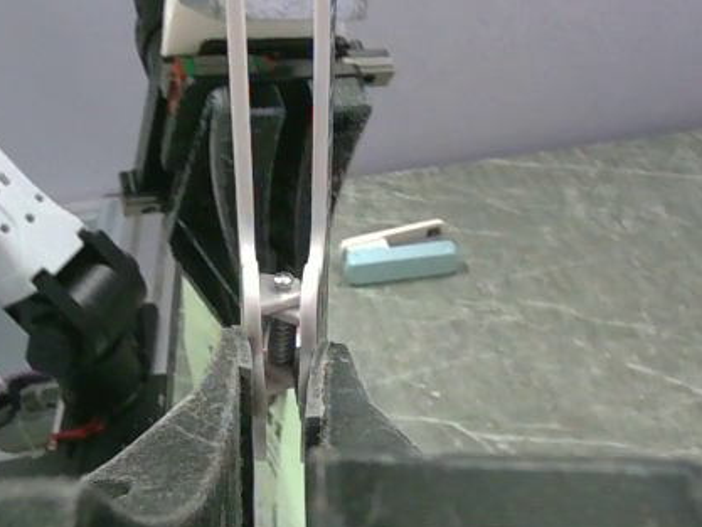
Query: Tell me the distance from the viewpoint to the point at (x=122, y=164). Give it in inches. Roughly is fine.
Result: around 31 in
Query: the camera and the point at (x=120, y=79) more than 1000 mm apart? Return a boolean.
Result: false
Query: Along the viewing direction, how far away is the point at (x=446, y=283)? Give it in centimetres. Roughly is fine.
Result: around 67 cm
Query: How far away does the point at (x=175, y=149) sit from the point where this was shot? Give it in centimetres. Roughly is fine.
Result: around 24 cm
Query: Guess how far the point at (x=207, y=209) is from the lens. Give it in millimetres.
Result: around 266 mm
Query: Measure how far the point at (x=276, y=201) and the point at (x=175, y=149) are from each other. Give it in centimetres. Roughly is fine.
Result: around 4 cm
